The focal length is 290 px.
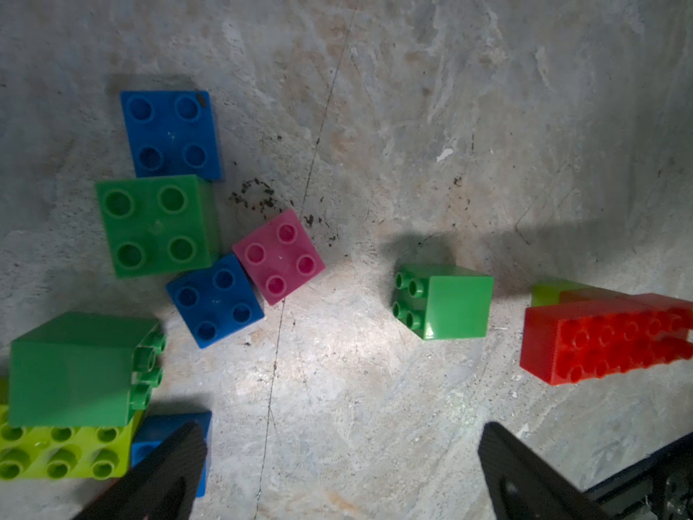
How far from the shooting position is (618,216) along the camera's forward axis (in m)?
0.219

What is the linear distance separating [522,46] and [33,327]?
289mm

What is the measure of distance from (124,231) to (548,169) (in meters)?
0.235

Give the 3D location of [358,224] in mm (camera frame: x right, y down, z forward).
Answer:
(7, -19, 165)

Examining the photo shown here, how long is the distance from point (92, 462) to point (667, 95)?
0.402m

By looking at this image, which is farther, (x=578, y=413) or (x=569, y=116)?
(x=578, y=413)

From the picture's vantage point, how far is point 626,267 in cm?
23.1

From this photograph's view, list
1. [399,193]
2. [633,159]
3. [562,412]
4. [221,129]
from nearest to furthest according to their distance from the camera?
[221,129]
[399,193]
[633,159]
[562,412]

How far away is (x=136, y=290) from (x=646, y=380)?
396 mm

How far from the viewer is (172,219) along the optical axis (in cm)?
10.3

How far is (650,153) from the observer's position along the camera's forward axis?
0.218m

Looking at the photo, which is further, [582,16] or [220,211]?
[582,16]

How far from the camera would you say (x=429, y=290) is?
0.147m

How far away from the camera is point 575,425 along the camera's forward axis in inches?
9.63

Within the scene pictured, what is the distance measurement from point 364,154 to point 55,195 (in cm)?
14.2

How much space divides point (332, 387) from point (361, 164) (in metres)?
0.124

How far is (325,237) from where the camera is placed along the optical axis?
162mm

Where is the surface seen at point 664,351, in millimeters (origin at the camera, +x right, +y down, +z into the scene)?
(169, 46, 157)

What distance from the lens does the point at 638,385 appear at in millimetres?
258

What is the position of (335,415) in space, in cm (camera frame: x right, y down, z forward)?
(-0.7, 9.1, 18.1)

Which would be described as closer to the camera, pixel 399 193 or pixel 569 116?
pixel 399 193

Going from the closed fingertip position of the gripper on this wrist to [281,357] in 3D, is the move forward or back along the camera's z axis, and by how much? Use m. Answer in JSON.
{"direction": "forward", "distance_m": 0.070}

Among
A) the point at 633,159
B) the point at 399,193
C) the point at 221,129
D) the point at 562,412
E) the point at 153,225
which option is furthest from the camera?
the point at 562,412

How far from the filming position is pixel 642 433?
10.69 inches

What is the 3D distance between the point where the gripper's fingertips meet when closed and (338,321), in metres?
0.079

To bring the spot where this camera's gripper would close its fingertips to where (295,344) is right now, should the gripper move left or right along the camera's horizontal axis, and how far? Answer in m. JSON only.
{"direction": "left", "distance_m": 0.028}

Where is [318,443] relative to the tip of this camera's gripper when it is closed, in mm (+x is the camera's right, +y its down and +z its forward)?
(-16, 55, 85)
